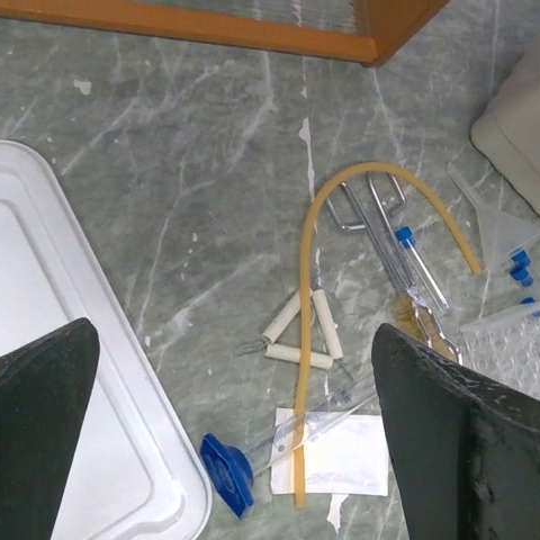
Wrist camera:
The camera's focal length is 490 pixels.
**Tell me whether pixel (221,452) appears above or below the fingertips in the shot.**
below

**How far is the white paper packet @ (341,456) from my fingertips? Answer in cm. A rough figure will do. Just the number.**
26

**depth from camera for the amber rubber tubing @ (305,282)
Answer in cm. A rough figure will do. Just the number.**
37

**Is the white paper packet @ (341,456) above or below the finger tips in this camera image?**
below

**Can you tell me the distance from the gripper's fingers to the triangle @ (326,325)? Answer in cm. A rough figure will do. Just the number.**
24

